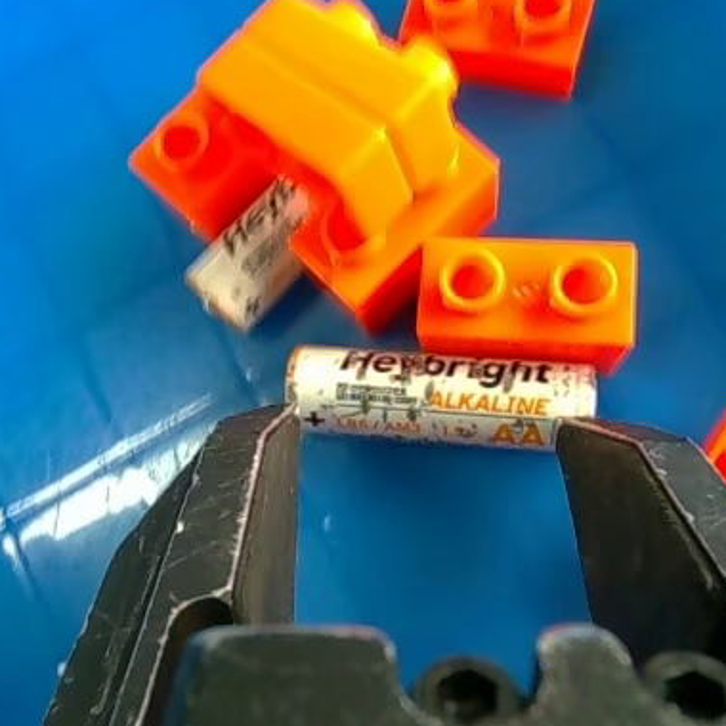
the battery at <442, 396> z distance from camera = 5in
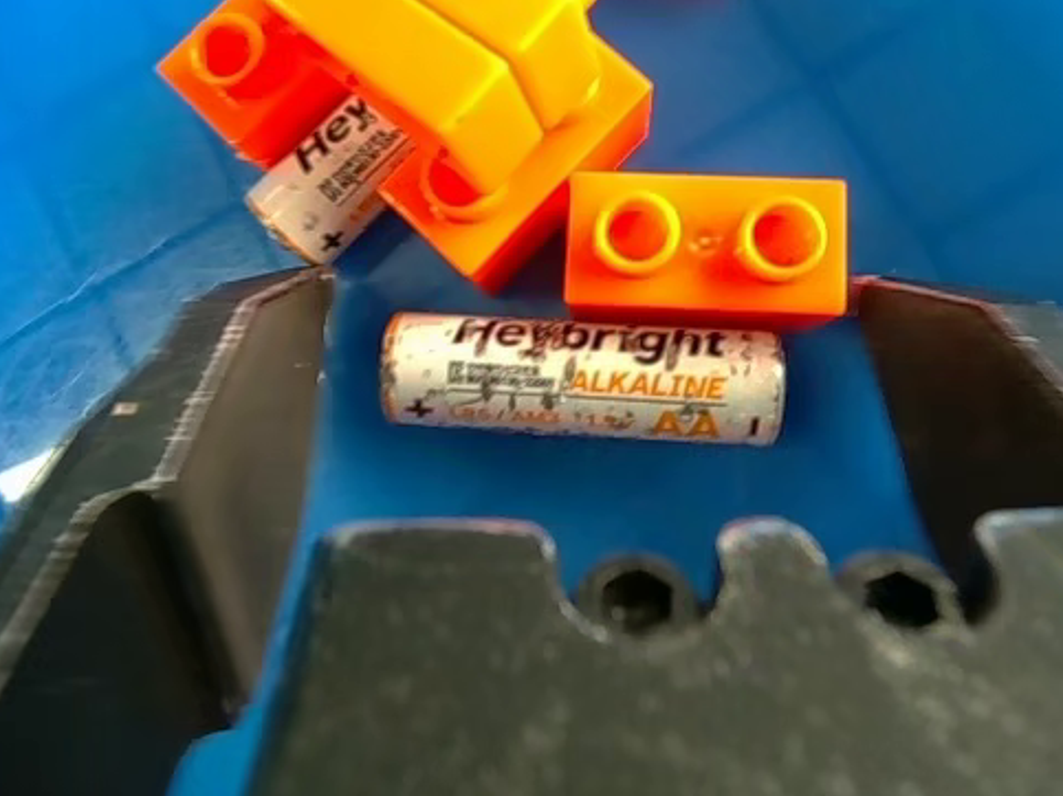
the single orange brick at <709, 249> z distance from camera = 4in
